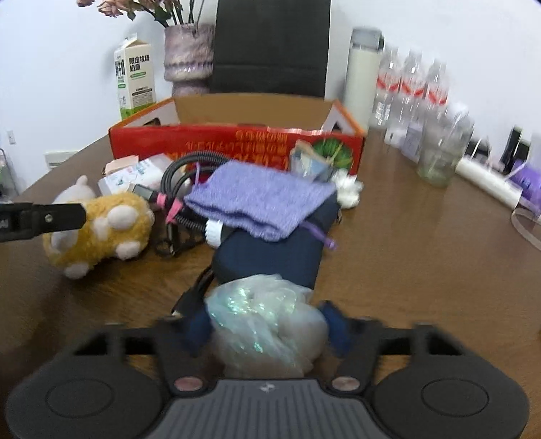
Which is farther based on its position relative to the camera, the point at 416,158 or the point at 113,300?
the point at 416,158

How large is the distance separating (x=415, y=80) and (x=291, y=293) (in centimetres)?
62.0

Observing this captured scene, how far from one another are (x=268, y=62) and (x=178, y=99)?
0.689 feet

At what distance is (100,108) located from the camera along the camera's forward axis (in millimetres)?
752

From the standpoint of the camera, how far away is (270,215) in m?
0.18

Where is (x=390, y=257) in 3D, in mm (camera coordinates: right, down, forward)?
(109, 33, 226)

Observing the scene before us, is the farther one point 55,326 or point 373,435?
point 55,326

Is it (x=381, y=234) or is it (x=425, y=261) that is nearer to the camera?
(x=425, y=261)

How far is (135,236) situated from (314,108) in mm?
363

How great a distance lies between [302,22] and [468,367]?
0.59m

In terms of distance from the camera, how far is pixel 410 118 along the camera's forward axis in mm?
554

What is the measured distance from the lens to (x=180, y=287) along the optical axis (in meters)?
0.19

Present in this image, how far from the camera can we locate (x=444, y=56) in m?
0.47

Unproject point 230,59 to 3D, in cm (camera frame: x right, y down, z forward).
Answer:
(-8.7, -35.6, 51.1)

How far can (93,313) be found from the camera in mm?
161

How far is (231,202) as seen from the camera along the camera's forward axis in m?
0.19

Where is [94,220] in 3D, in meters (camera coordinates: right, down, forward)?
(-0.137, -0.002, 0.176)

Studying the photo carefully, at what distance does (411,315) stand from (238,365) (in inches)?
5.66

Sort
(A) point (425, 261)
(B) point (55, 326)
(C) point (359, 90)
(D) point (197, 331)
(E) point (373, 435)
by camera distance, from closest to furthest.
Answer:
(E) point (373, 435) → (D) point (197, 331) → (B) point (55, 326) → (A) point (425, 261) → (C) point (359, 90)

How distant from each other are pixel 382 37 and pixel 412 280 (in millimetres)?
454

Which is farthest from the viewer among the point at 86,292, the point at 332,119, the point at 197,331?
the point at 332,119

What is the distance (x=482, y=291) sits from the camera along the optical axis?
0.19 meters

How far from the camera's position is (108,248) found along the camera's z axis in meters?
0.18
